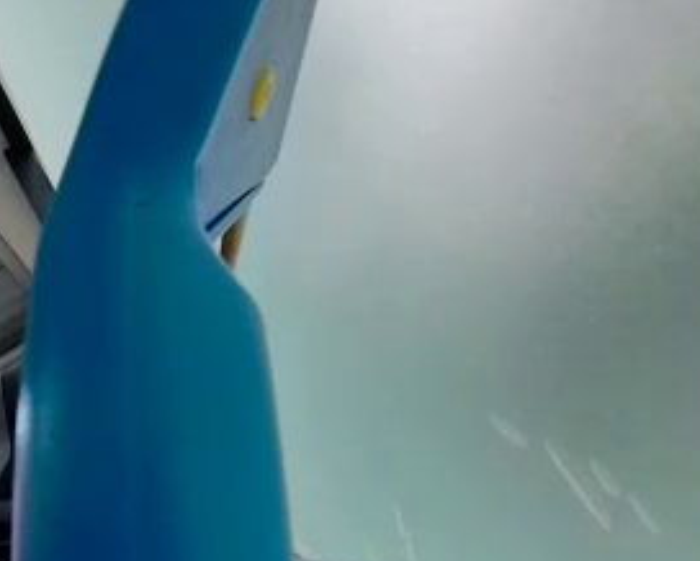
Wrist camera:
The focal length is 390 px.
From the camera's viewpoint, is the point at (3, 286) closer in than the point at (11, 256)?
no
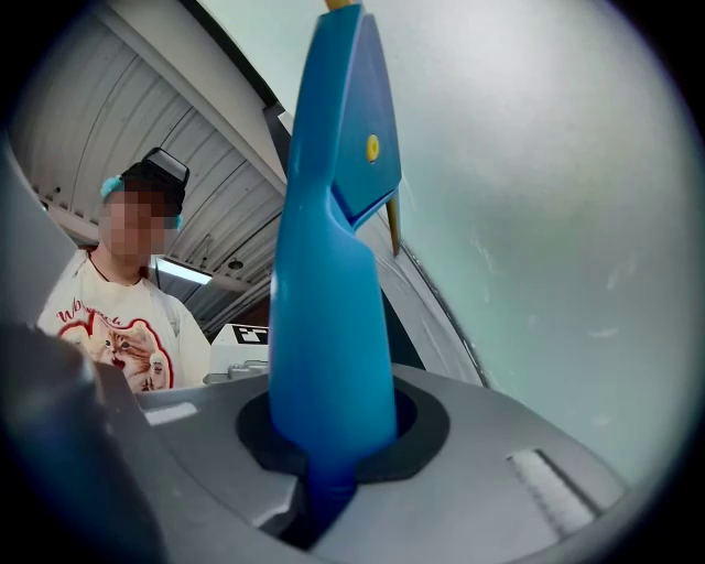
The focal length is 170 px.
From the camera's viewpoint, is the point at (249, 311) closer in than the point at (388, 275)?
no
